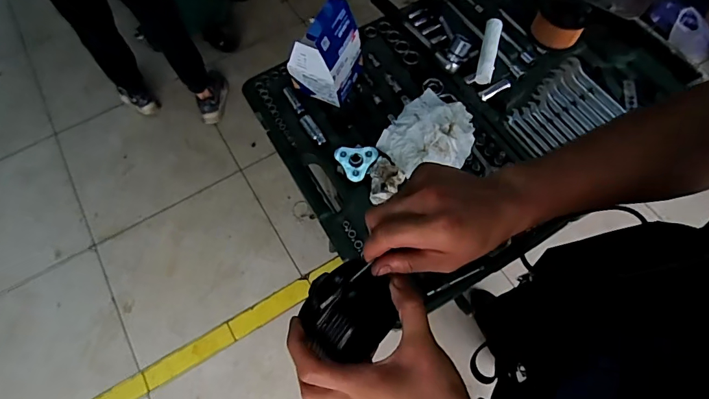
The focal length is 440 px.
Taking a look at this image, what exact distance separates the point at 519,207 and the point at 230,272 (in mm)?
1370

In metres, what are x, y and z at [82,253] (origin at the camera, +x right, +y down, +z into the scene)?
(-0.984, 0.196, 1.622)

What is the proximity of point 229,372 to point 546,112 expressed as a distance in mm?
1220

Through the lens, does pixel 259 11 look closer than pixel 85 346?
No

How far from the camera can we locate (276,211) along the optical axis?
5.412ft

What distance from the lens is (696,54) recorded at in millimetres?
1748

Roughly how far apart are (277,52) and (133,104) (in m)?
0.644

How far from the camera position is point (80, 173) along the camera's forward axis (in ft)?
5.810

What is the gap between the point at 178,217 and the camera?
5.587ft

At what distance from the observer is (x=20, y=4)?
89.25 inches

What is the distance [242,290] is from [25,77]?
139.4 cm

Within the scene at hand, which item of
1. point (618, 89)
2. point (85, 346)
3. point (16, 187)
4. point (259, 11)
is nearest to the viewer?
point (618, 89)

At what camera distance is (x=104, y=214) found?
1666 mm

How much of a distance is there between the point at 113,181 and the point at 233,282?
23.73 inches

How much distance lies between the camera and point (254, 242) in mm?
1612

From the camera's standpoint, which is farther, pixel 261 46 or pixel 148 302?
pixel 261 46

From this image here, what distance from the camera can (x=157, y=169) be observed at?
1.730 m

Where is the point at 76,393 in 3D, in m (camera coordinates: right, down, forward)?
(-0.914, 0.639, 1.460)

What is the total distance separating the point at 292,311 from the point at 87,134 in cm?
112.9

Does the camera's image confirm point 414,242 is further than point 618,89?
No

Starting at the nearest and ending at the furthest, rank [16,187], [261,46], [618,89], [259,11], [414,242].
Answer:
[414,242], [618,89], [16,187], [261,46], [259,11]

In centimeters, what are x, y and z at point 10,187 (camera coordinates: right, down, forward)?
(-132.3, -4.4, 173.7)

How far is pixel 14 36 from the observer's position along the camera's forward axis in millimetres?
2276
